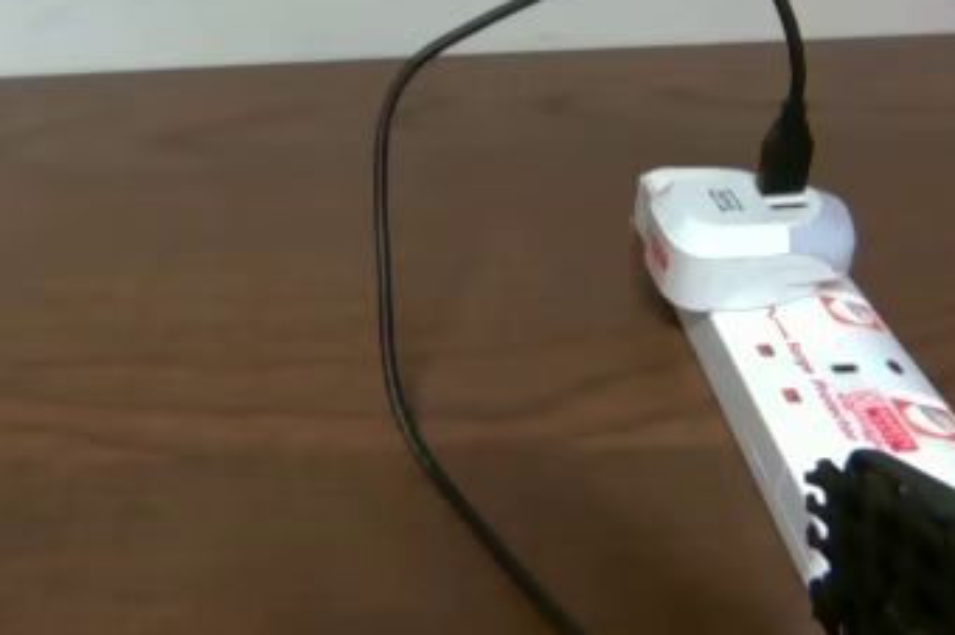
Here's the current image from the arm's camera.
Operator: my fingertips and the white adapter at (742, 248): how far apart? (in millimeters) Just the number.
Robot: 273
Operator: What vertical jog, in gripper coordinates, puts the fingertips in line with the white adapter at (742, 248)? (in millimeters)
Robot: down: 76
